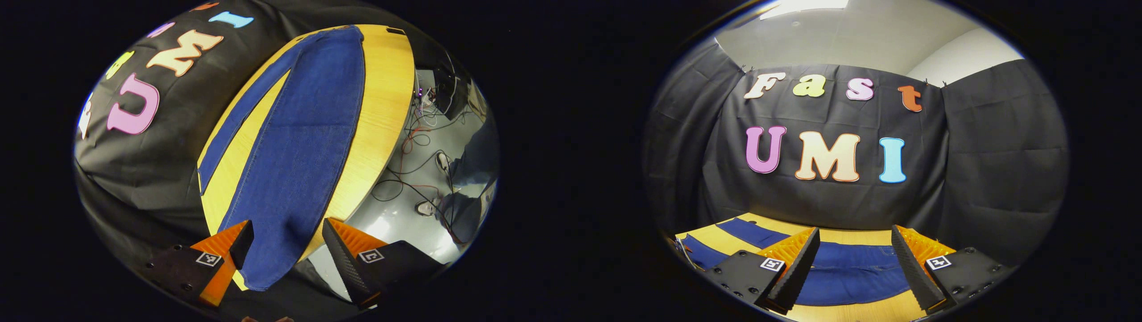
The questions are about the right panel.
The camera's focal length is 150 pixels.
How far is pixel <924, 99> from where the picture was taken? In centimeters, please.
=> The depth is 92.3 cm.
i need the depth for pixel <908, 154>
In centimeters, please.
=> That's 84.8 cm.
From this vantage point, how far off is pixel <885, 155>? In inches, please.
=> Estimated at 31.8 in.
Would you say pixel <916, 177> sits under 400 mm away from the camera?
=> no
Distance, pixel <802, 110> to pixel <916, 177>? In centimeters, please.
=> That's roughly 82.9 cm.
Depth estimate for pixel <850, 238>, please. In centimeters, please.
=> Around 66.8 cm.
